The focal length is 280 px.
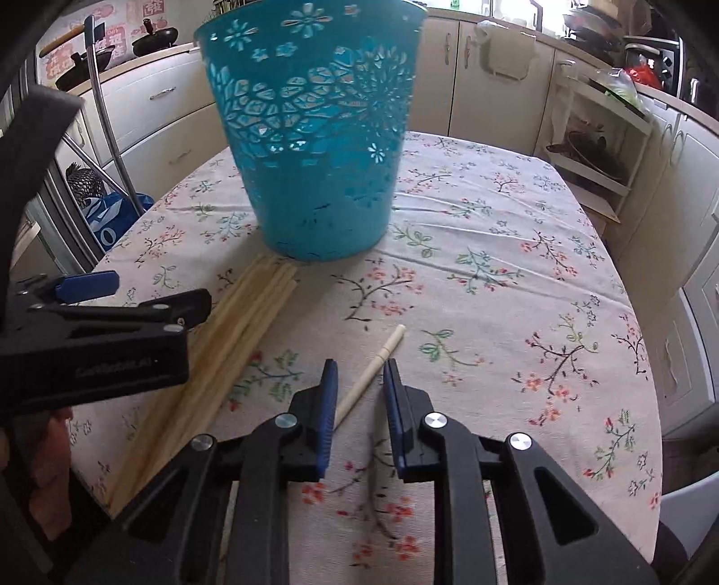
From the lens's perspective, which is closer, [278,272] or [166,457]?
[166,457]

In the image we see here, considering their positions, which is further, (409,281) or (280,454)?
(409,281)

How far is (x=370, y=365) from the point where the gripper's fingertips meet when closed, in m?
0.009

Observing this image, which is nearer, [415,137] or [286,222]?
[286,222]

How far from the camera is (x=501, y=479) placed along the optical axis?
0.200 feet

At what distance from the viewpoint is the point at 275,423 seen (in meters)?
0.076

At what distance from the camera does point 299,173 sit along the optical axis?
13.0 cm

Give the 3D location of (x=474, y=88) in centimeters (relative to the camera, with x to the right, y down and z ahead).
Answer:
(43.2, -81.7, 76.2)

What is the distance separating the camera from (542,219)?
22.1 centimetres

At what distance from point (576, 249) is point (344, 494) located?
261 millimetres

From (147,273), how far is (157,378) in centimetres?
15.2

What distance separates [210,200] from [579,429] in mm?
356

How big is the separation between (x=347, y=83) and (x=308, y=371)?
0.138 metres

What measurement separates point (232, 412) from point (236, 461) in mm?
61

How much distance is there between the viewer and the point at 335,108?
4.08 inches

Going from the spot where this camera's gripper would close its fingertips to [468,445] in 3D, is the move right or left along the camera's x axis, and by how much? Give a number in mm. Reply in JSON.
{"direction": "right", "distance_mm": 29}

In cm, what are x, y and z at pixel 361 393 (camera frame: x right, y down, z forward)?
(0.0, 4.3, 12.6)

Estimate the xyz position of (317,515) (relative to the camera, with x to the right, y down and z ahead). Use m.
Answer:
(-0.018, 0.088, 0.088)

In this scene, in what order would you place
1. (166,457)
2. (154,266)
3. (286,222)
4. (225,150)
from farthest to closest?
(225,150)
(154,266)
(286,222)
(166,457)

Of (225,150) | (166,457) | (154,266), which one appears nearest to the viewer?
(166,457)

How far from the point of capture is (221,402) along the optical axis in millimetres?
119

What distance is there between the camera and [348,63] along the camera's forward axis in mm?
86

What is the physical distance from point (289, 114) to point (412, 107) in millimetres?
1115

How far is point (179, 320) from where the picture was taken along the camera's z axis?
4.30 inches

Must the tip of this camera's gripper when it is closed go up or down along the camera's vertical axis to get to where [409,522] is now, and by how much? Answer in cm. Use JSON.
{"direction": "down", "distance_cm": 5.4}

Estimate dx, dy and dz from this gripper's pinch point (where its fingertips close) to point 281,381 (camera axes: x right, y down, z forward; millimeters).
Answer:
(-41, 3, 0)

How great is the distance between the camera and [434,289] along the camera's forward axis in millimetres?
168
